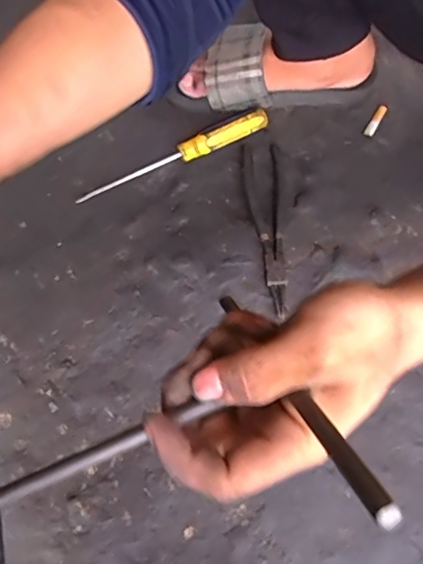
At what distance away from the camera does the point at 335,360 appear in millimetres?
209

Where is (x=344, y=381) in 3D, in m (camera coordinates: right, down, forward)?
(0.055, 0.042, 0.211)

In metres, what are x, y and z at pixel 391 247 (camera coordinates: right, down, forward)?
(0.213, -0.041, 0.604)

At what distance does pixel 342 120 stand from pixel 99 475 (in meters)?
0.513

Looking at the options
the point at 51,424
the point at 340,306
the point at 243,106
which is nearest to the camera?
the point at 340,306

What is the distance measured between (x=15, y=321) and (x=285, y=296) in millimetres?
307

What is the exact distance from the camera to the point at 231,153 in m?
0.641

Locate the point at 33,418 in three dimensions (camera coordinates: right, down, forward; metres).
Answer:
(-0.194, 0.148, 0.538)

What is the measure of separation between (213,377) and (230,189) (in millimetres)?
436

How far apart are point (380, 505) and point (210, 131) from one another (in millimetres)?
541

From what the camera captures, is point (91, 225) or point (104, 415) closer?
point (104, 415)

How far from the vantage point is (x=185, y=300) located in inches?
22.92

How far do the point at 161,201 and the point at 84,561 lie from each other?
0.405 meters

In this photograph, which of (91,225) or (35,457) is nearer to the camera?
(35,457)

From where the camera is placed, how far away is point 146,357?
0.561 meters

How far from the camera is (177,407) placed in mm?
231

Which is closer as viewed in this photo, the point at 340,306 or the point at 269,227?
the point at 340,306

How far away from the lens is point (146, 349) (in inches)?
22.21

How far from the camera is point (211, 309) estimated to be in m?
0.579

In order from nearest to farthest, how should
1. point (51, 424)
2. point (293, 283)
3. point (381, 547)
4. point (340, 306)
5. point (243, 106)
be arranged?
point (340, 306) → point (381, 547) → point (51, 424) → point (293, 283) → point (243, 106)

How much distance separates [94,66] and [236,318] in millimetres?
151

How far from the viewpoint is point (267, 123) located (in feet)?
2.119

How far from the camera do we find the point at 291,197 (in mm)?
621
